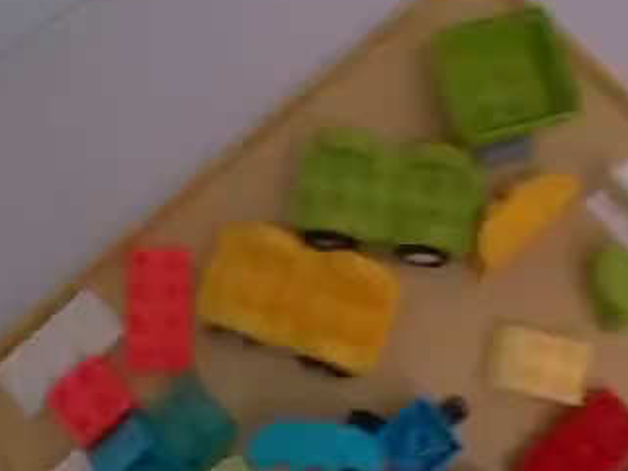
Is the wooden tray near (34, 470) at less than 700 millimetres from the camera?
a) No
b) Yes
b
Say the depth of the flat red brick near (157, 309).
a) 243 millimetres
b) 394 millimetres
b
How much distance separates the camera from point (12, 378)?
a) 390 millimetres
b) 268 millimetres
c) 568 millimetres
d) 826 millimetres
a
